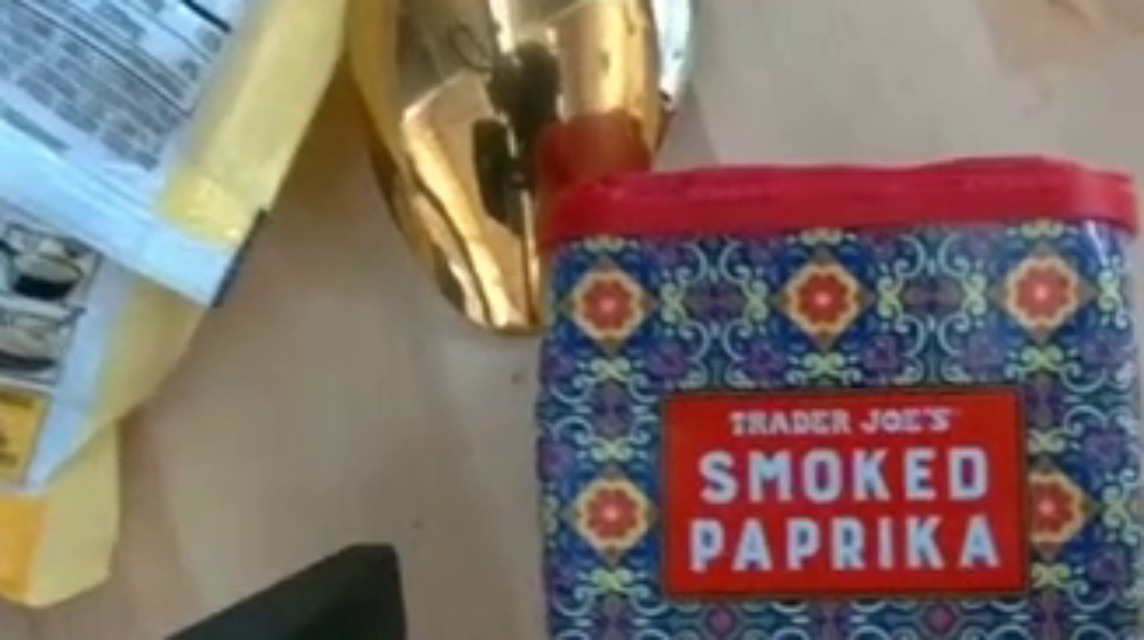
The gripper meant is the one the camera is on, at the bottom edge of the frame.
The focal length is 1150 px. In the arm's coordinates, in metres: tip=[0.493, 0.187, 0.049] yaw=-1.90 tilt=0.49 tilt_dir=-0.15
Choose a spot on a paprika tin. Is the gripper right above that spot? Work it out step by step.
Paprika tin: at (834, 557)
Where the gripper would land: (838, 601)
Gap right in the picture: about 0.000 m
Gap up in the picture: about 0.004 m
Picture right, in the arm's axes = (cos(yaw), sin(yaw)) = (cos(-1.90), sin(-1.90)) = (-0.323, -0.946)
Picture up, in the arm's axes = (-sin(yaw), cos(yaw)) = (0.946, -0.323)
Move = gap right * picture right + gap up * picture up = 0.000 * (-0.323, -0.946) + 0.004 * (0.946, -0.323) = (0.004, -0.001) m
Target = tip + move = (0.493, 0.187) + (0.004, -0.001) = (0.497, 0.186) m
Distance to move = sqrt(0.004^2 + (-0.001)^2) = 0.004 m
Lined up (within 0.02 m)? 0.004 < 0.02, so yes
